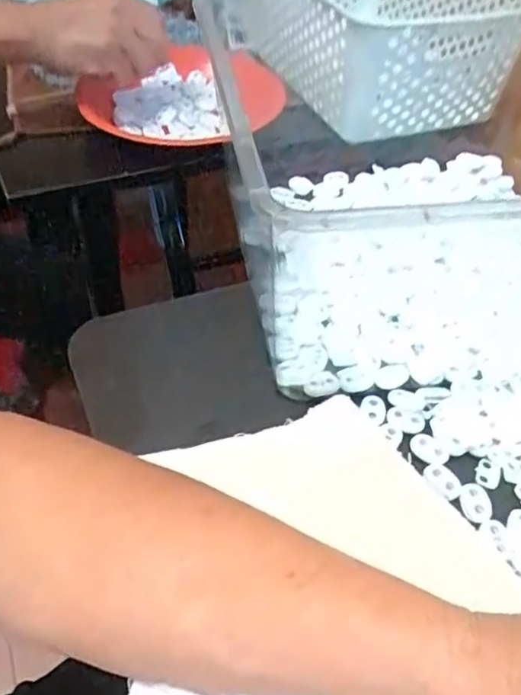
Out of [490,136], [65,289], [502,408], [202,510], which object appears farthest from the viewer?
[65,289]

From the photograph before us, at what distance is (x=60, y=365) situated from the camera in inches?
36.52

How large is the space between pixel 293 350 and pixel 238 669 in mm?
209

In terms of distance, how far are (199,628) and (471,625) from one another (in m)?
0.094

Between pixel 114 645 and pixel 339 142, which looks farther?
pixel 339 142

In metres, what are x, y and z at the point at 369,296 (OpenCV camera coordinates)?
(0.076, -0.035, 0.426)

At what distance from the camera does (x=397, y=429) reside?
0.352 m

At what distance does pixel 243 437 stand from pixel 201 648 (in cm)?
13.3

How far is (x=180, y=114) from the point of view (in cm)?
59.5

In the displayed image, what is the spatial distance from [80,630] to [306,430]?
157 mm

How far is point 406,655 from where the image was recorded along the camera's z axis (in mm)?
188

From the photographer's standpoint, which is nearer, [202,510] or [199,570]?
[199,570]

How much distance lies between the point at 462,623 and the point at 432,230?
13.39 inches

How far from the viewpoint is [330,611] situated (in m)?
0.204

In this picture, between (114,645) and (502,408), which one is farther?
(502,408)

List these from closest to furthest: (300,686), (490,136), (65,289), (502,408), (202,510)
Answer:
(300,686)
(202,510)
(502,408)
(490,136)
(65,289)

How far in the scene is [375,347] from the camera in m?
0.391

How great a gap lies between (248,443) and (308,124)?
0.377 meters

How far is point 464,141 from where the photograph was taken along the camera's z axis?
0.593 m

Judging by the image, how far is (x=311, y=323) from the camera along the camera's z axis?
0.403 meters

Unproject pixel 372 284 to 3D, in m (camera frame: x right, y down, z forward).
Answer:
(0.079, -0.044, 0.434)

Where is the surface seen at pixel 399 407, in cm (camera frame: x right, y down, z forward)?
(8.3, 3.6, 36.3)

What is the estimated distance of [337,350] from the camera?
15.36 inches
